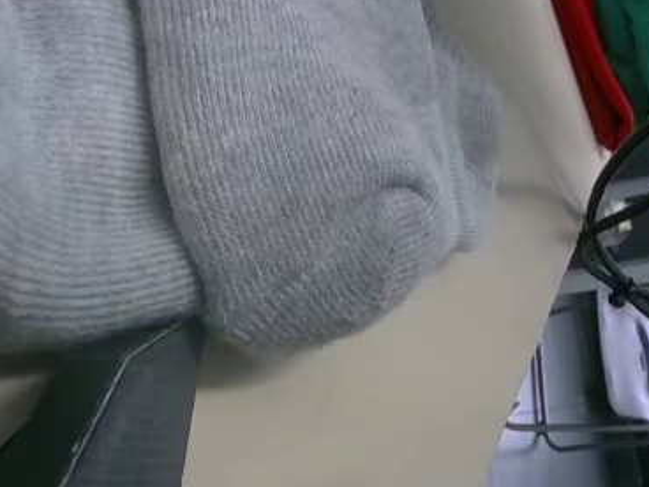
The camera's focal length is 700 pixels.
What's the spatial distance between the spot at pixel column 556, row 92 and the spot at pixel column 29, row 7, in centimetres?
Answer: That's roughly 33.4 cm.
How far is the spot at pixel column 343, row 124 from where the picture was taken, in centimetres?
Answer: Estimated at 9.8 cm.
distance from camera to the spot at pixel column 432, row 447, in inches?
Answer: I'd estimate 5.7 in.
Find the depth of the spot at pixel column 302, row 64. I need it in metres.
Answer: About 0.099 m from the camera.
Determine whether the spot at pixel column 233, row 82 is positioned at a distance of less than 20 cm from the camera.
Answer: Yes.
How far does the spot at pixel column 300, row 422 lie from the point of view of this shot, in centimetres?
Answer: I'd say 11.2 cm.
